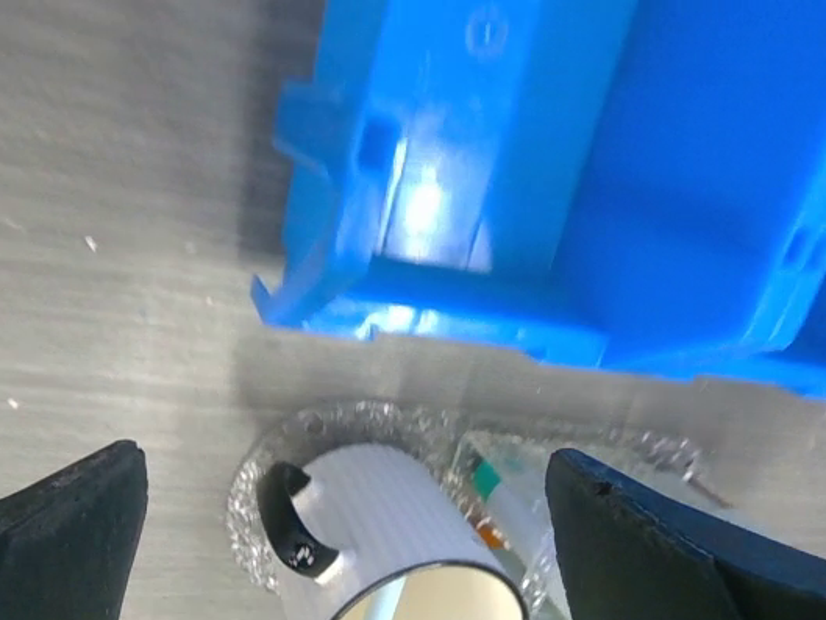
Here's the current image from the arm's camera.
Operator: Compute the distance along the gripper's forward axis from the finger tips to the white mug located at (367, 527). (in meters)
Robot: 0.035
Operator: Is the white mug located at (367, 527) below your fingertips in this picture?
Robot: yes
